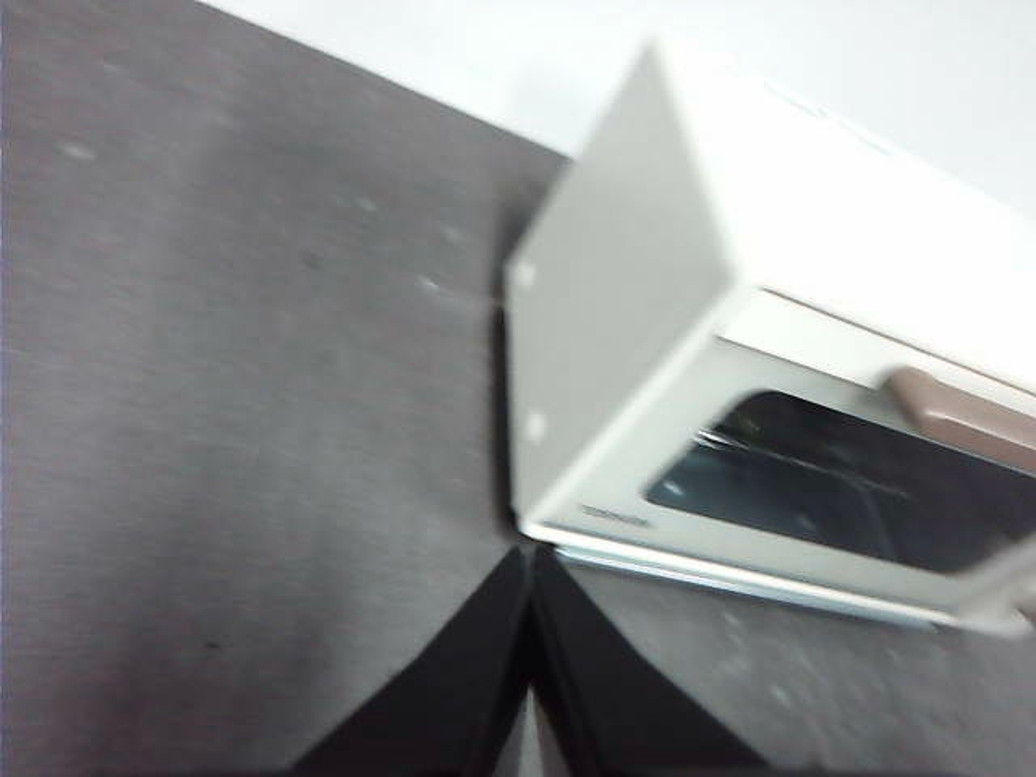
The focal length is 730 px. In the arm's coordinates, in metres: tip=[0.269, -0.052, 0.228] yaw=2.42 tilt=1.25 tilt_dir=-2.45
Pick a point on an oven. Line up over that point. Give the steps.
Oven: pixel (729, 373)
Spot straight below the gripper: below the picture
Error right in the picture ≈ 0.102 m
Error up in the picture ≈ 0.146 m
Picture right, in the arm's axes = (cos(yaw), sin(yaw)) = (cos(2.42), sin(2.42)) = (-0.751, 0.661)
Picture up, in the arm's axes = (-sin(yaw), cos(yaw)) = (-0.661, -0.751)
Move = error right * picture right + error up * picture up = 0.102 * (-0.751, 0.661) + 0.146 * (-0.661, -0.751) = (-0.173, -0.042) m
Target = tip + move = (0.269, -0.052) + (-0.173, -0.042) = (0.096, -0.094) m
Length of the move = sqrt((-0.173)^2 + (-0.042)^2) = 0.178 m
Already lined up (within 0.02 m)? 0.178 >= 0.02, so no
